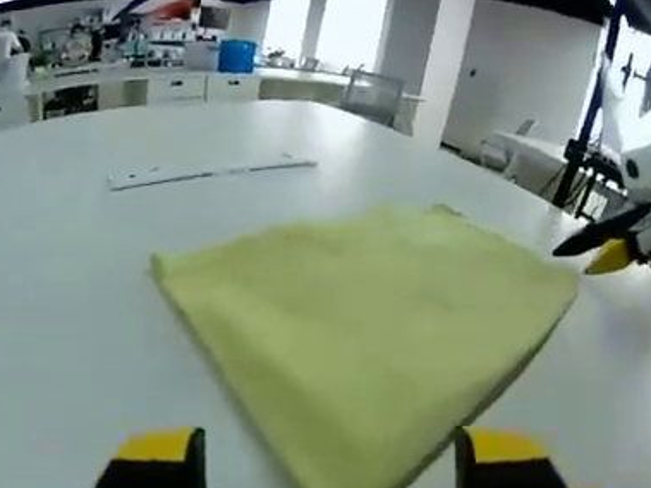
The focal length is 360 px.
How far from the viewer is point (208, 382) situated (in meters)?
0.177

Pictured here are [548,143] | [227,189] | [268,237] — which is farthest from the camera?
[548,143]

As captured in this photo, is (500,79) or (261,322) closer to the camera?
(261,322)

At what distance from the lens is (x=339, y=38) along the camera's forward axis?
5.276 metres

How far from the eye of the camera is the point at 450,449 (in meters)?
0.158

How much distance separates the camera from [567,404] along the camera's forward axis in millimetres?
191

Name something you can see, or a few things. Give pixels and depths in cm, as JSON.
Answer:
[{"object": "yellow cloth", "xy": [368, 332], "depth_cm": 23.0}]

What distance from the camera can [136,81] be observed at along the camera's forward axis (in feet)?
6.678

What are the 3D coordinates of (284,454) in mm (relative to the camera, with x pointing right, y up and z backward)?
(-19, -95, -144)

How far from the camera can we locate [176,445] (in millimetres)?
88

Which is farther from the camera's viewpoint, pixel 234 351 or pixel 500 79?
pixel 500 79

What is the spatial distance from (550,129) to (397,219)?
4520mm

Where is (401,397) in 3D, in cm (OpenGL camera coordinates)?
(4.2, -8.5, -18.6)

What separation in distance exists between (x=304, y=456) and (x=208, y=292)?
0.427 feet

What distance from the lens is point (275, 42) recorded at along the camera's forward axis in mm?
6189

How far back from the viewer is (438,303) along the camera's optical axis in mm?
271

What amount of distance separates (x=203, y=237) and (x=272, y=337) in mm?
133

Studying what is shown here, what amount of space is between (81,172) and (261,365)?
1.303 feet
